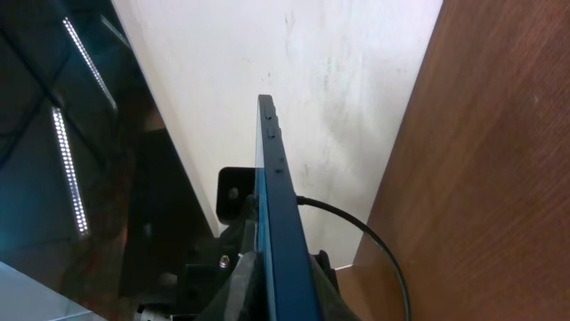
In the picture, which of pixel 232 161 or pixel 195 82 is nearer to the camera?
pixel 195 82

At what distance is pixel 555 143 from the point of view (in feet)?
0.859

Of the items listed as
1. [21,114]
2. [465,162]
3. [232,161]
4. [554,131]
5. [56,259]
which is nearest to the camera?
[554,131]

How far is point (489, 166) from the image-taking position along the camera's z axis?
339mm

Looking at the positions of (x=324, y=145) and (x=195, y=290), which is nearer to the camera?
(x=195, y=290)

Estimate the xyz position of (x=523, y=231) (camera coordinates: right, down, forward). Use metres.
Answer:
(0.261, 0.078, 0.310)

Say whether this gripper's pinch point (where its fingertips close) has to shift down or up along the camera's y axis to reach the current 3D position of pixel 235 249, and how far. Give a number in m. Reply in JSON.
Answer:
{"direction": "down", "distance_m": 0.020}

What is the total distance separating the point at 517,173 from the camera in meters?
0.304

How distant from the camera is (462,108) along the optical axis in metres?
0.363

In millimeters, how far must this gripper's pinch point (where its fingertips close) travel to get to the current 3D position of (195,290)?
114

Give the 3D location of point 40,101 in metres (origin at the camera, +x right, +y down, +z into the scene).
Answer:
(-0.459, -0.110, 0.542)

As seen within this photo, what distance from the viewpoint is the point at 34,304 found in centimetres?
95.4

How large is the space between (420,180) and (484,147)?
0.487 feet

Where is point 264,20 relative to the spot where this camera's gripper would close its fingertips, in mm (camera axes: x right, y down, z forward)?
(-20, -197, 242)

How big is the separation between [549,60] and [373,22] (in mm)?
185

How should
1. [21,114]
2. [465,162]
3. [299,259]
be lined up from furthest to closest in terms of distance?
1. [21,114]
2. [465,162]
3. [299,259]

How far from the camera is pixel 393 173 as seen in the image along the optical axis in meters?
0.568

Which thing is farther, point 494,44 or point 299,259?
point 494,44

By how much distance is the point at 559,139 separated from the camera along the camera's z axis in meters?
0.258

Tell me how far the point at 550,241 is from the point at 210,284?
326mm

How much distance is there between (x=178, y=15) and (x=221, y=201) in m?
0.219

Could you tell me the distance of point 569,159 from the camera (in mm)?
254

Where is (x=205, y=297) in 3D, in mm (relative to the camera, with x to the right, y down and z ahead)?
(-49, 88, 183)

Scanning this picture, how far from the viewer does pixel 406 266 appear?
58.5 cm

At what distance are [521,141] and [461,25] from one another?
0.496ft

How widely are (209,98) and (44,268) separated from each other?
3.288 ft

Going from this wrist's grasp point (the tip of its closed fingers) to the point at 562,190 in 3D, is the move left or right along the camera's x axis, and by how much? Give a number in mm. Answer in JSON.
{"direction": "right", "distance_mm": 257}
